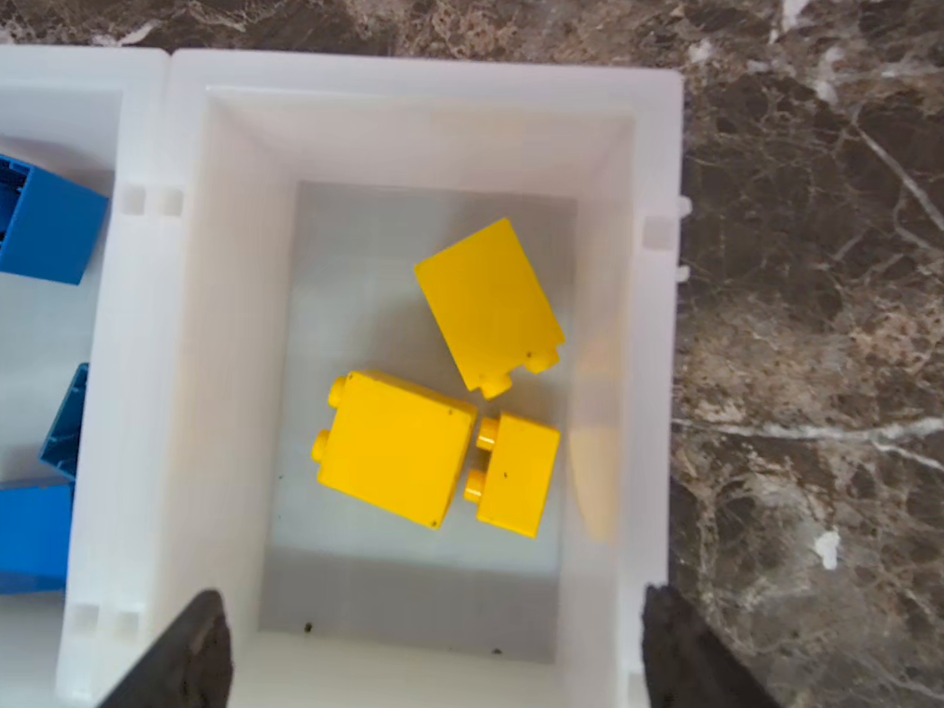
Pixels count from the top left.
Carrying the yellow lego @ (x=493, y=312) to the blue brick @ (x=61, y=443) means a horizontal move to the left in the frame.
Relative to the yellow brick @ (x=511, y=488), the gripper is on the left.
If the robot picked up the yellow lego @ (x=493, y=312), it would carry it to the blue lego @ (x=13, y=515) by moving it to the left in the frame.
